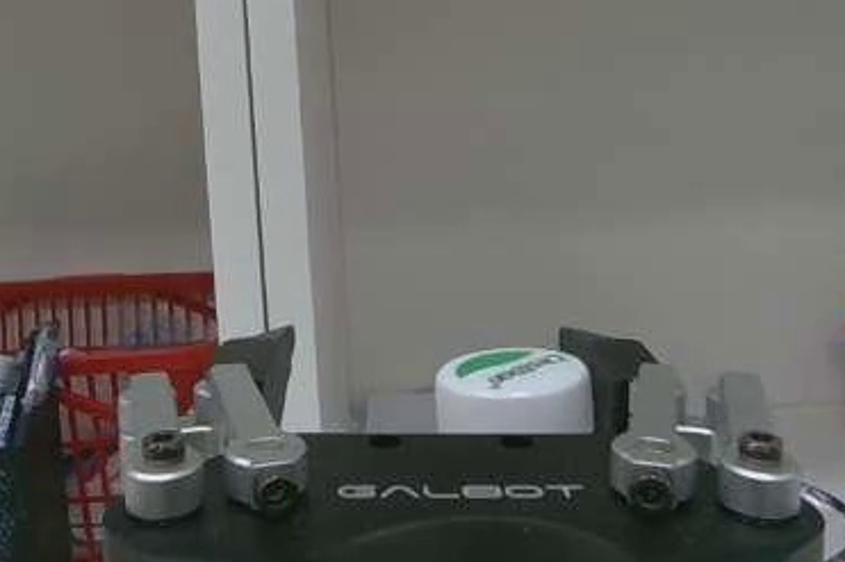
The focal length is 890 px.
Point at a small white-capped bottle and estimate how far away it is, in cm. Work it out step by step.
Position in the image: (515, 390)
Edge pixels: (436, 391), (591, 391)
Span in the image = 591 − 436 = 155 px
Actual span ≈ 3.0 cm
Depth = focal length × actual span / span in the image = 890 × 3.0 / 155 = 17.2 cm
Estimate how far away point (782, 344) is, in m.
0.59
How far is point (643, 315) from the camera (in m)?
0.59
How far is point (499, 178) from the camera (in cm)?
58.1
